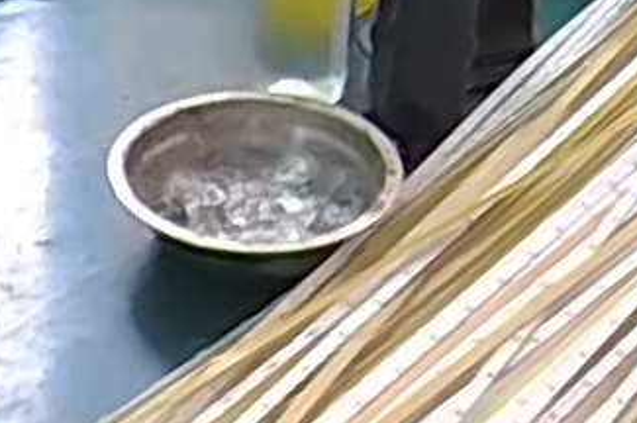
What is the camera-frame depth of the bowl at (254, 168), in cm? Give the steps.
Edge pixels: (107, 153), (399, 188)
Real size across the line of sight: about 13.7 cm
Apparent size = sqrt((399 - 107)^2 + (188 - 153)^2) = 294 px
Focal length: about 1380 px
Depth = focal length * real size / apparent size = 1380 * 13.7 / 294 = 64.3 cm
